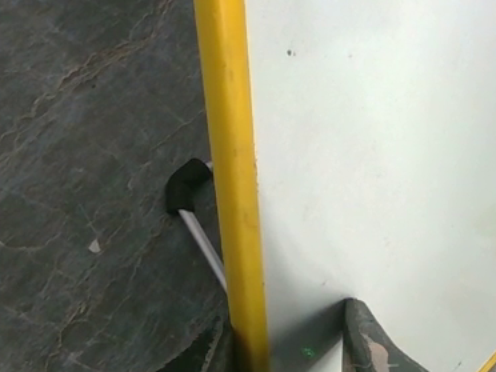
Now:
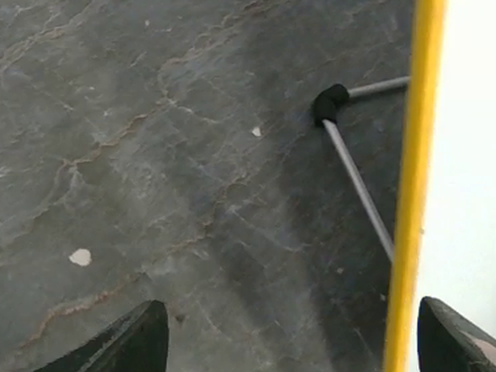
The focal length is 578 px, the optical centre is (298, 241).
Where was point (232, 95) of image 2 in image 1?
[56, 205]
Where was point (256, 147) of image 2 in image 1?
[96, 267]
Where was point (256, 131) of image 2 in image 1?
[94, 246]
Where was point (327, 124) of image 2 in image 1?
[184, 214]
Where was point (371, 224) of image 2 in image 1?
hidden
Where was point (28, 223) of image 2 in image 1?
out of view
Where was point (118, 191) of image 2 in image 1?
out of view
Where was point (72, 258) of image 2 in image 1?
out of view
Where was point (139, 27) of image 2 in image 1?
out of view
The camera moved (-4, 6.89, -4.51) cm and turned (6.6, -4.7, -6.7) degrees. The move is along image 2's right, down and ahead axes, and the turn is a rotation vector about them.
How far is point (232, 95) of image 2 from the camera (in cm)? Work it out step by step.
Match in image 1: (56, 205)
Lens distortion: small
Corrected for the turn = (56, 205) rotated by (-6.6, 4.7, 6.7) degrees = (112, 247)
Shift in y = 247 - 95 = 152 px
Pixels from centre = 247 - 241 = 6 px
Depth = (focal length * move down - pixels from centre * move ahead) / shift = (578 * 6.89 - 6 * (-4.51)) / 152 = (3982.42 - (-27.06)) / 152 = 4009.48 / 152 = 26.4 cm
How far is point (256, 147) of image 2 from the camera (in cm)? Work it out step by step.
Match in image 1: (96, 267)
Lens distortion: small
Corrected for the turn = (96, 267) rotated by (-6.6, 4.7, 6.7) degrees = (141, 312)
Shift in y = 312 - 147 = 165 px
Pixels from centre = 312 - 241 = 71 px
Depth = (focal length * move down - pixels from centre * move ahead) / shift = (578 * 6.89 - 71 * (-4.51)) / 165 = (3982.42 - (-320.21)) / 165 = 4302.63 / 165 = 26.1 cm
